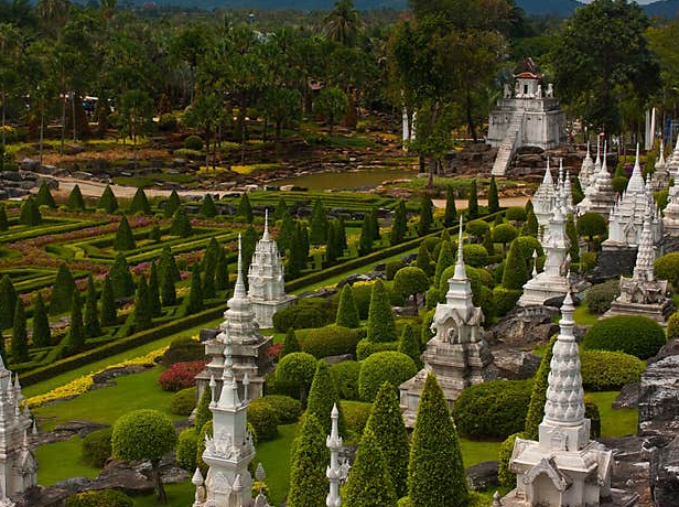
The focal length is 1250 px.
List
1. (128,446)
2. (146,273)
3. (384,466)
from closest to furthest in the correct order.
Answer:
(384,466), (128,446), (146,273)

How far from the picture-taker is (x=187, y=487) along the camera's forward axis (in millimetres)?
31263

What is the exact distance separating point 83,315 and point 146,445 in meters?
17.3

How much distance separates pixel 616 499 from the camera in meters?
21.7

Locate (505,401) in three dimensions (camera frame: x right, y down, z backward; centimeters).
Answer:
(419, 375, -3180)

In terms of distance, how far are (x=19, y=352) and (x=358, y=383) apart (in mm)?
13173

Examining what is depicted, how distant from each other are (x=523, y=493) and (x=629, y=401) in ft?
36.7

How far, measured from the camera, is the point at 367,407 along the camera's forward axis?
33.9 m

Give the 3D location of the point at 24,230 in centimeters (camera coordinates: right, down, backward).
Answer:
(-1715, -124, -6775)

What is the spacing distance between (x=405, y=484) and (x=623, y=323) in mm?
13610

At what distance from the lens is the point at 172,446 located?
30.5m

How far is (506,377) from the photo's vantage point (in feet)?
115

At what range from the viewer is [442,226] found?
71.7 meters

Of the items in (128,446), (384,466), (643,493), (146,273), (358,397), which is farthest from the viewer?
(146,273)

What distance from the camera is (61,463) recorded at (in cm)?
3309

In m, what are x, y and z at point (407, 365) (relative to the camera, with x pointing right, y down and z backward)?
(1.90, 3.14, -35.24)

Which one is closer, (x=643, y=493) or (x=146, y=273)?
(x=643, y=493)

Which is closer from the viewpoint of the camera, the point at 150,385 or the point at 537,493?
the point at 537,493

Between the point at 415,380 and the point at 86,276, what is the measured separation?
85.8 feet

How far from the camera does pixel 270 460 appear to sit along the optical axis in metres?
32.2

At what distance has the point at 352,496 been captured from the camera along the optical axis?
65.4 feet

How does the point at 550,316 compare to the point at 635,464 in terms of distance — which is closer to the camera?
the point at 635,464

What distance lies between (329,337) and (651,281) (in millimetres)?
10541
